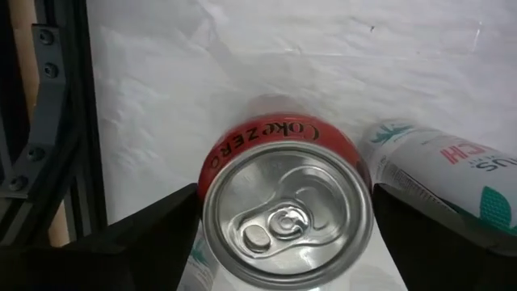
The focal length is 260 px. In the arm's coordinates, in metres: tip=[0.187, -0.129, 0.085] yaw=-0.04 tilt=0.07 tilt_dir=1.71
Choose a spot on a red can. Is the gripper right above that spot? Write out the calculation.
Red can: pixel (284, 213)
Where the gripper would land: (284, 193)
Error right in the picture: about -0.001 m
Error up in the picture: about 0.000 m
Picture right, in the arm's axes = (cos(yaw), sin(yaw)) = (cos(-0.04), sin(-0.04)) = (0.999, -0.040)
Picture up, in the arm's axes = (-sin(yaw), cos(yaw)) = (0.040, 0.999)
Move = error right * picture right + error up * picture up = -0.001 * (0.999, -0.040) + 0.000 * (0.040, 0.999) = (-0.001, 0.000) m
Target = tip + move = (0.187, -0.129) + (-0.001, 0.000) = (0.186, -0.129) m
Distance to move = sqrt((-0.001)^2 + 0.000^2) = 0.001 m
Lined up (within 0.02 m)? 0.001 < 0.02, so yes
